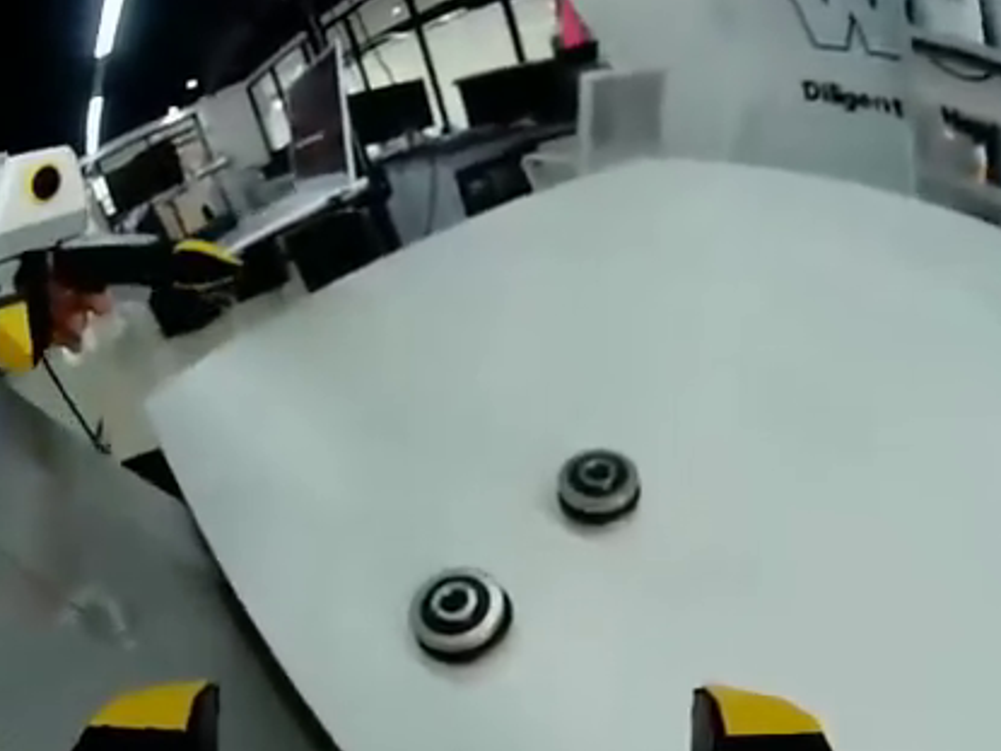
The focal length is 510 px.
1. What would you say the width of the small metal wheel near x=461, y=612 is?
a: 0.075 m
b: 0.041 m
c: 0.244 m
d: 0.135 m
b
2. what depth is the small metal wheel near x=461, y=612 at
a: 0.376 m
b: 0.696 m
c: 0.203 m
c
